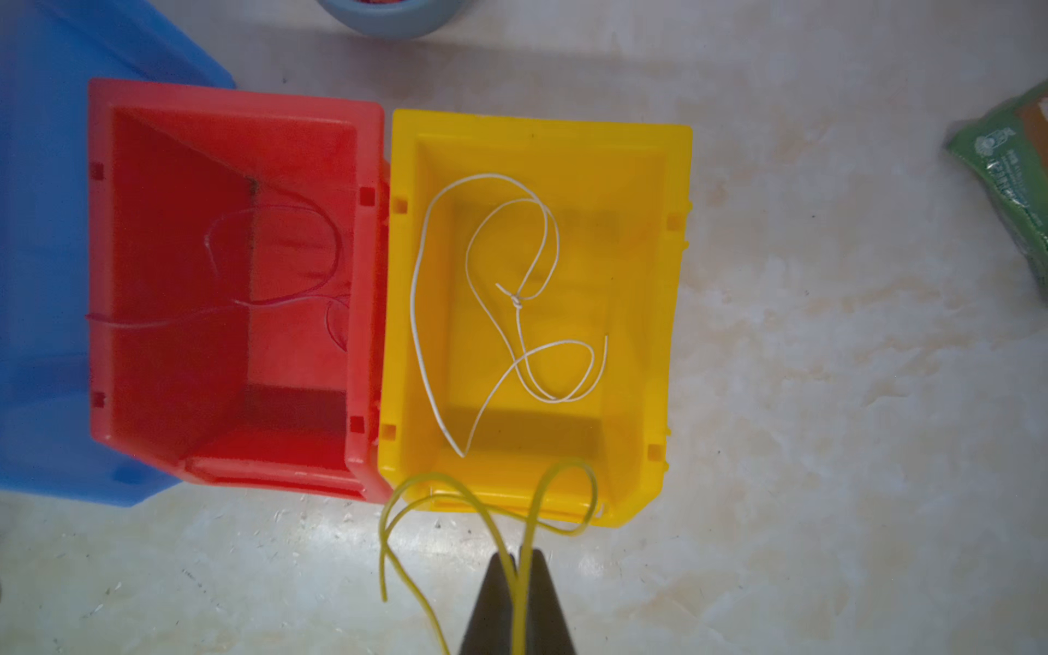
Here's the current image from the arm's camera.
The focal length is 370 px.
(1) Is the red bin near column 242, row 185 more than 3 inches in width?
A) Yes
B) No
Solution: A)
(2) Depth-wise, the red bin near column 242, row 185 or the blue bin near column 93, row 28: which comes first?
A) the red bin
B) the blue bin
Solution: B)
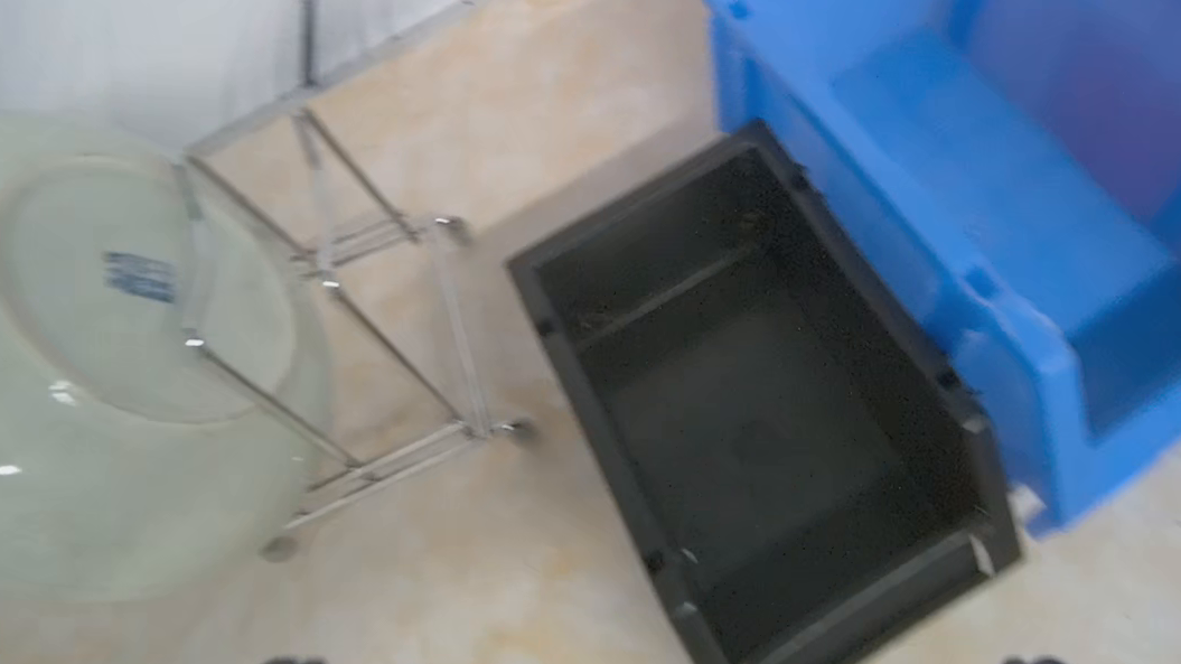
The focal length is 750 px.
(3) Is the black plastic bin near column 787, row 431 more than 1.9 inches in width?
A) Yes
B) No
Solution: A)
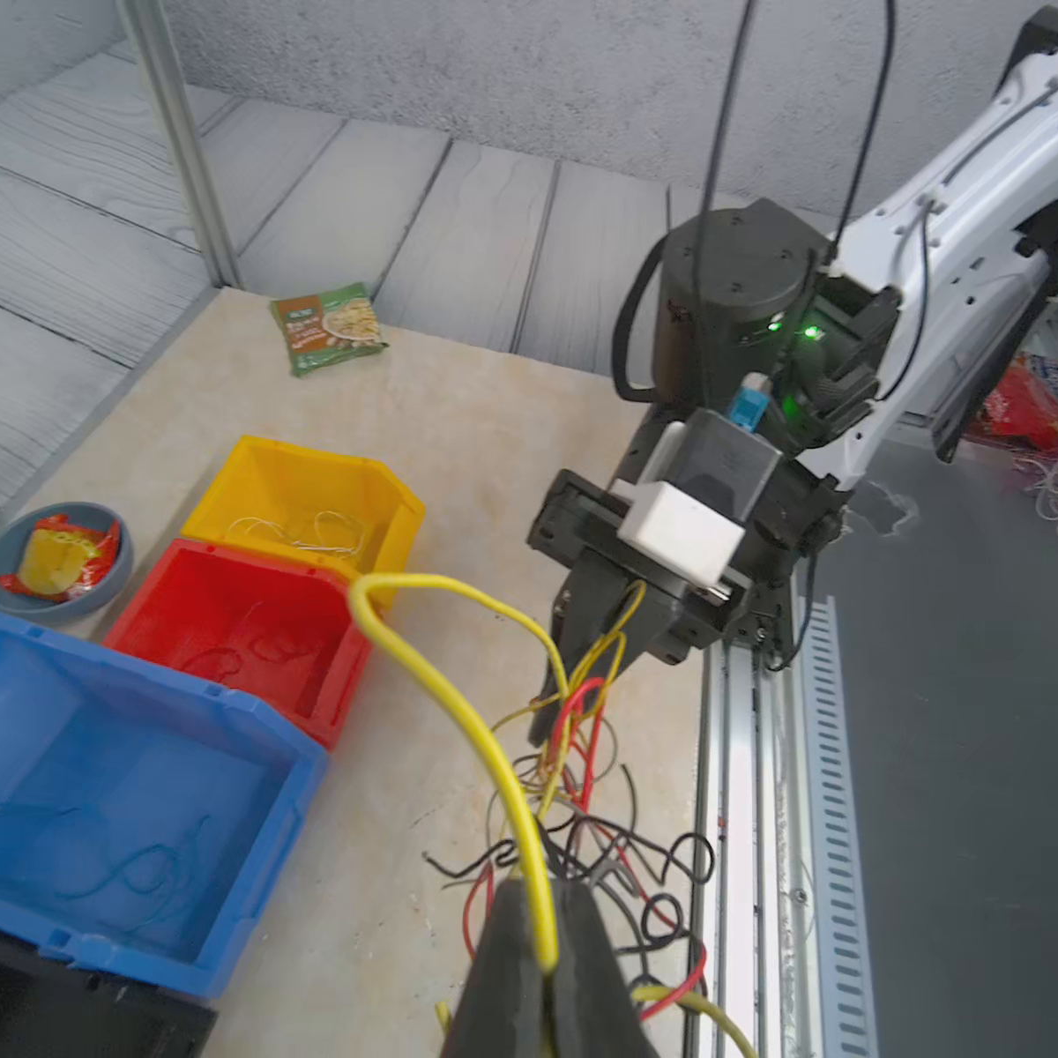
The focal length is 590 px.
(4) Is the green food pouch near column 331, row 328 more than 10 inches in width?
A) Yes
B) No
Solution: B)
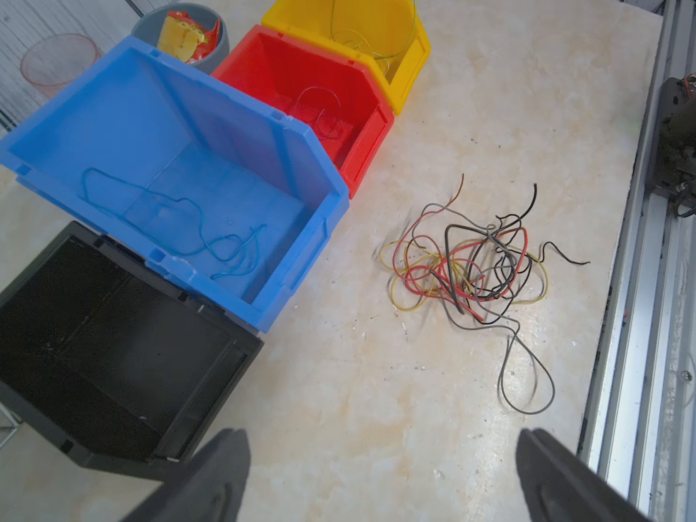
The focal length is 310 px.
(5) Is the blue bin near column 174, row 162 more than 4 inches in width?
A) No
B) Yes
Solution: B)
